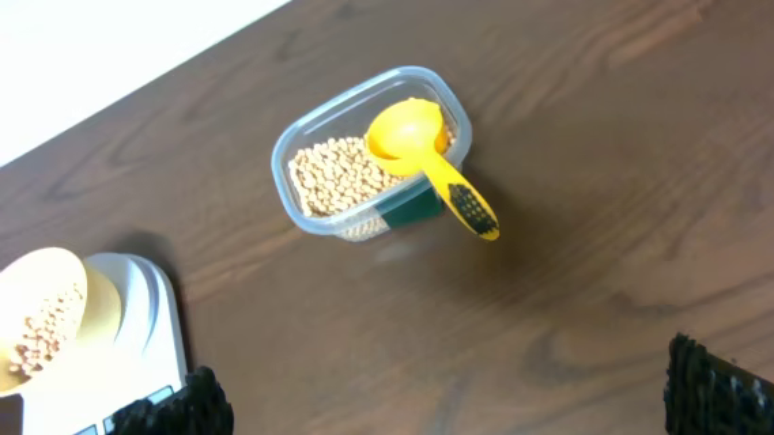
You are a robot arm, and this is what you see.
distance from camera to the yellow scoop at (406, 137) - 366 mm
Hand cam up/down from the tool axis for the scale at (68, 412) - down
side offset from the fingertips to the scale - left by 309 mm
the yellow scoop at (406, 137) L/R of the jaws - left
camera range to the scale - 371 mm
